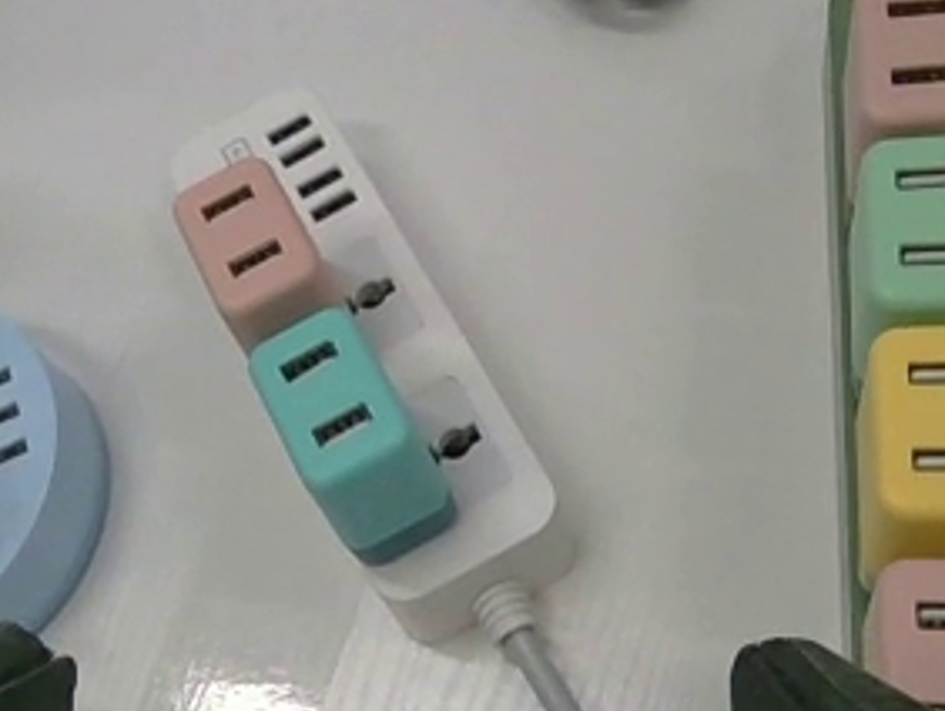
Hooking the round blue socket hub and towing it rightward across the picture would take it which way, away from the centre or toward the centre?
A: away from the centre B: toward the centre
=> B: toward the centre
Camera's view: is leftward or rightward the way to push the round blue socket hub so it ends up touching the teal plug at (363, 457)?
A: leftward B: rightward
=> B: rightward
